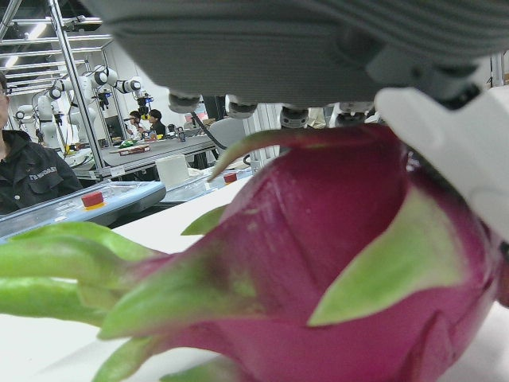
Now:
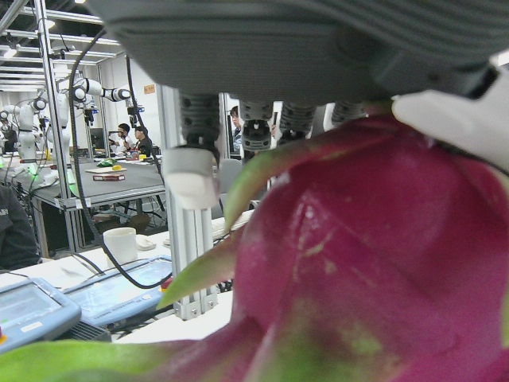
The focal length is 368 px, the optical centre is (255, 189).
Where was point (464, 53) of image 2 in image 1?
on the gripper
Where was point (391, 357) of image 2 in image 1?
moved
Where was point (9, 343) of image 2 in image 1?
[112, 203]
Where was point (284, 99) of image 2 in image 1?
on the gripper
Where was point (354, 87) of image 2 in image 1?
on the gripper
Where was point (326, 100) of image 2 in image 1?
on the gripper
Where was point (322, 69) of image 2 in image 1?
on the gripper
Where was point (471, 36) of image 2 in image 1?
on the gripper
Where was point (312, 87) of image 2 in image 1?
on the gripper
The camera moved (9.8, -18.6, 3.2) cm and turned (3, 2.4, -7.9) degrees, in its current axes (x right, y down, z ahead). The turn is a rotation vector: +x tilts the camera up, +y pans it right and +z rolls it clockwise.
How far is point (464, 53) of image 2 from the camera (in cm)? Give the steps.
In image 1: it moves with the camera, so can't triangulate
Depth by eye ≈ 6.7 cm
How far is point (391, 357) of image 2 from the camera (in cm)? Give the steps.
In image 1: it moved, so can't triangulate
Depth by eye ≈ 7.8 cm
